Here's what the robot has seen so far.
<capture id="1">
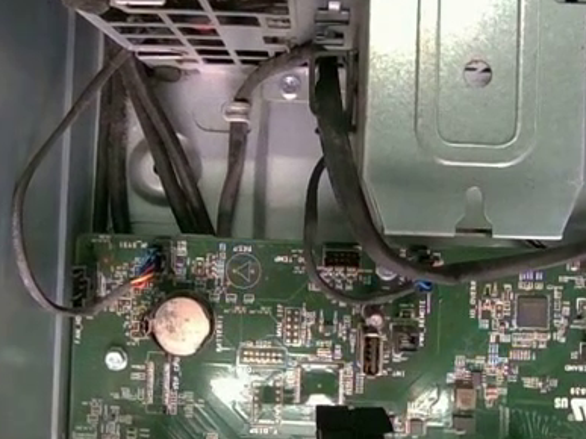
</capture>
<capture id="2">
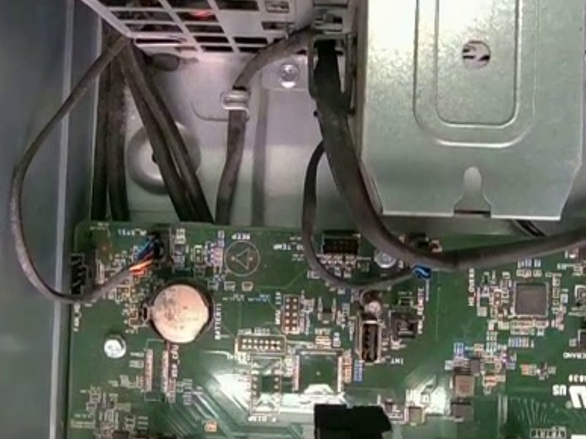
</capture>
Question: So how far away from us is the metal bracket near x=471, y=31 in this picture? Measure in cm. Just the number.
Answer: 12.7

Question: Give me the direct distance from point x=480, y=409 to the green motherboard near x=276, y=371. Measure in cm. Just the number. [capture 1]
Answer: 7.3

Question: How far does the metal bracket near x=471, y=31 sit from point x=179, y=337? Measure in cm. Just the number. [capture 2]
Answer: 13.9

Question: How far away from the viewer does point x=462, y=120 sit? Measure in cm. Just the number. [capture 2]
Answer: 12.8

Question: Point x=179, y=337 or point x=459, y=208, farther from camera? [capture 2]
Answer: point x=179, y=337

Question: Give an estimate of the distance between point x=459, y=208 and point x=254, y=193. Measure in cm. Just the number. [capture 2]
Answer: 11.1

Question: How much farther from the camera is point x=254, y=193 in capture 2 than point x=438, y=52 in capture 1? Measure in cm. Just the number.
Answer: 10.0

